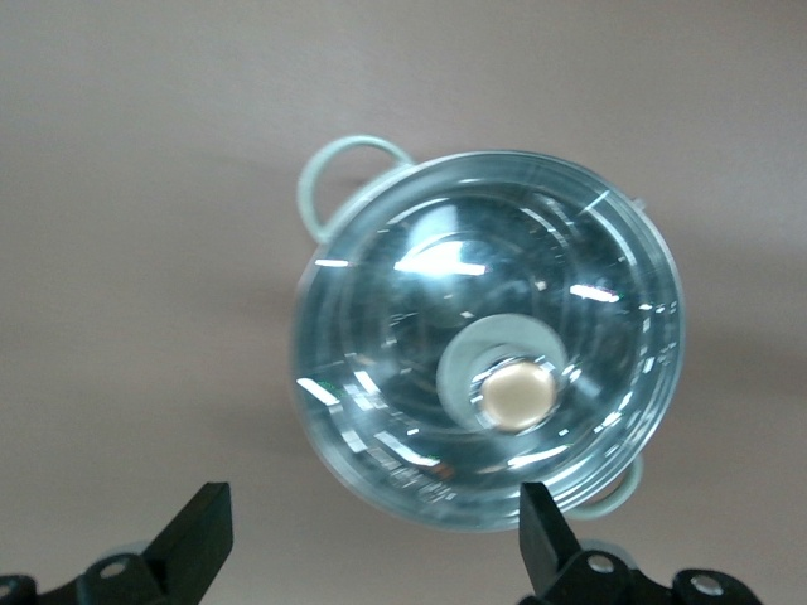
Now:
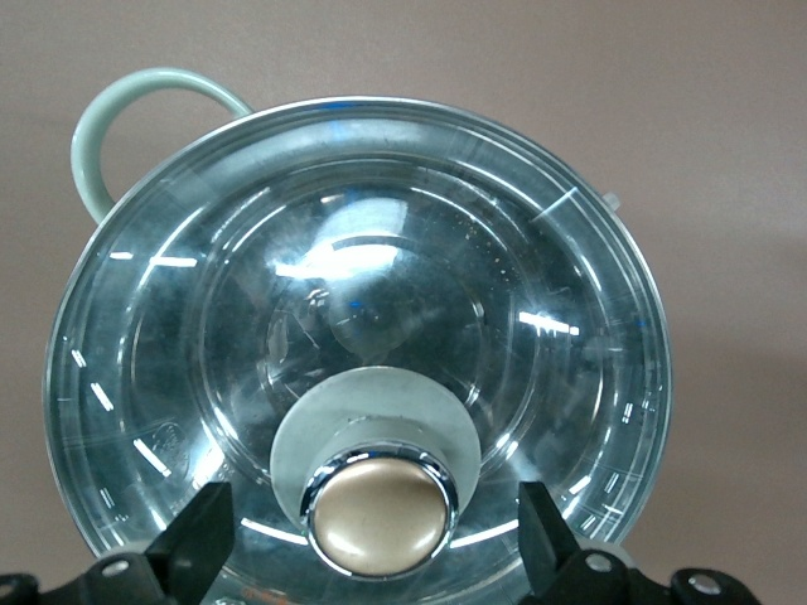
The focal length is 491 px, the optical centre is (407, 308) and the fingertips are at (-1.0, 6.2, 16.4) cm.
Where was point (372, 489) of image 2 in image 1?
[514, 378]
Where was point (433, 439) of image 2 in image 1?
[541, 353]
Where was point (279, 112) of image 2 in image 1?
[433, 164]
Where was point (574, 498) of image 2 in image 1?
[615, 414]
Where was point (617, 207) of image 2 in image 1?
[643, 208]
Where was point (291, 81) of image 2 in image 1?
[397, 121]
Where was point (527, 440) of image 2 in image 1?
[584, 373]
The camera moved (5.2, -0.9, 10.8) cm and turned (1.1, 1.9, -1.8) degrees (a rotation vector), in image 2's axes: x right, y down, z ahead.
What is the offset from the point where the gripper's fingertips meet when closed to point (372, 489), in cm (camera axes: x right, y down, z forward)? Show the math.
Match in image 1: (514, 378)
Lens distortion: small
Corrected for the turn = (514, 378) rotated by (-1.1, -1.9, 1.8) degrees = (495, 390)
Disparity in x = 495 - 372 = 123 px
Pixels from centre = 495 - 407 = 88 px
Depth = (focal length * move right - pixels from centre * move ahead) / disparity = (491 * 5.2 - 88 * 10.8) / 123 = (2553.2 - 950.4) / 123 = 1602.8 / 123 = 13.0 cm
Right of the camera = (x - centre x) * depth / focal length = (372 - 407) * 13.0 / 491 = -0.9 cm
Down from the camera = (y - centre y) * depth / focal length = (489 - 308) * 13.0 / 491 = 4.8 cm
From the fingertips = (right, down, depth) - fingertips = (-0.9, 4.8, 13.0) - (-1.0, 6.2, 16.4) = (0.1, -1.4, -3.4) cm
Between the fingers? maybe
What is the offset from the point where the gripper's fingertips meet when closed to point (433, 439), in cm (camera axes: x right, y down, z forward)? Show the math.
Match in image 1: (541, 353)
Lens distortion: small
Corrected for the turn = (541, 353) rotated by (-1.1, -1.9, 1.8) degrees = (522, 366)
Disparity in x = 522 - 433 = 89 px
Pixels from centre = 522 - 407 = 115 px
Depth = (focal length * move right - pixels from centre * move ahead) / disparity = (491 * 5.2 - 115 * 10.8) / 89 = (2553.2 - 1242) / 89 = 1311.2 / 89 = 14.7 cm
Right of the camera = (x - centre x) * depth / focal length = (433 - 407) * 14.7 / 491 = 0.8 cm
Down from the camera = (y - centre y) * depth / focal length = (439 - 308) * 14.7 / 491 = 3.9 cm
From the fingertips = (right, down, depth) - fingertips = (0.8, 3.9, 14.7) - (-1.0, 6.2, 16.4) = (1.8, -2.3, -1.7) cm
Between the fingers? no
